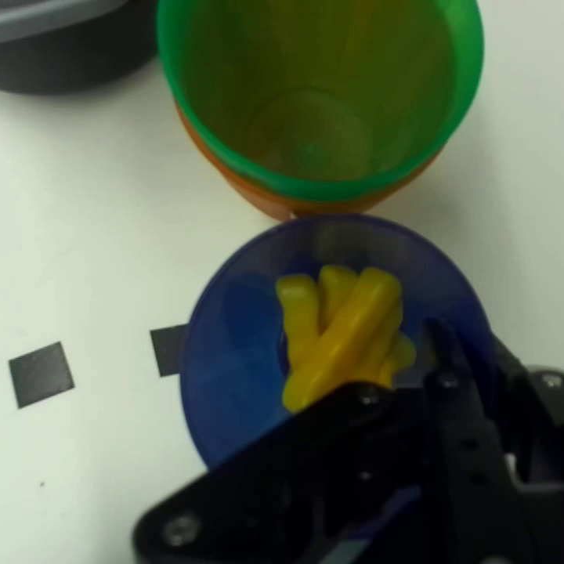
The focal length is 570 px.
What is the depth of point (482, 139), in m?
0.235
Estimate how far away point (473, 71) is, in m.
0.143
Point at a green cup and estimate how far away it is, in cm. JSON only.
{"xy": [316, 103], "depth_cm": 21.4}
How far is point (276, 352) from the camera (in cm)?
16.1
